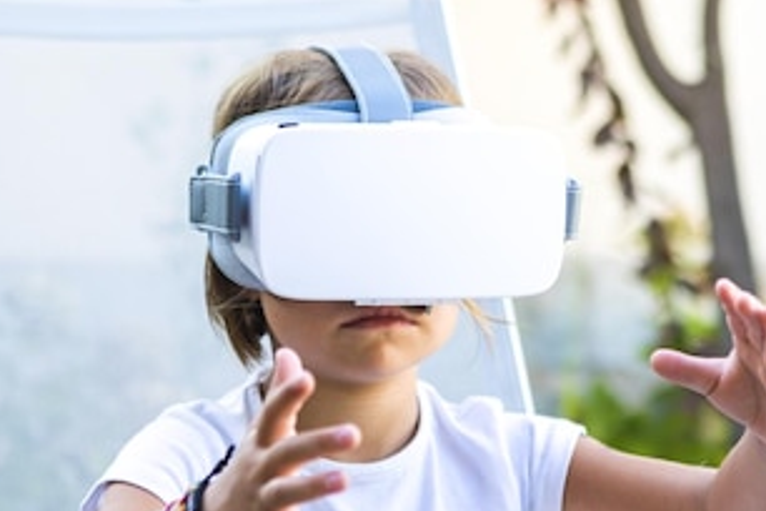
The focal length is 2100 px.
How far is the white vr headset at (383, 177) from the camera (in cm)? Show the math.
Edge pixels: (189, 180), (577, 209)
Real span ≈ 35.8 cm
Span in pixels = √((577 - 189)² + (209 - 180)²) = 389 px
Distance = focal length × real span / span in pixels = 2100 × 35.8 / 389 = 193.3 cm
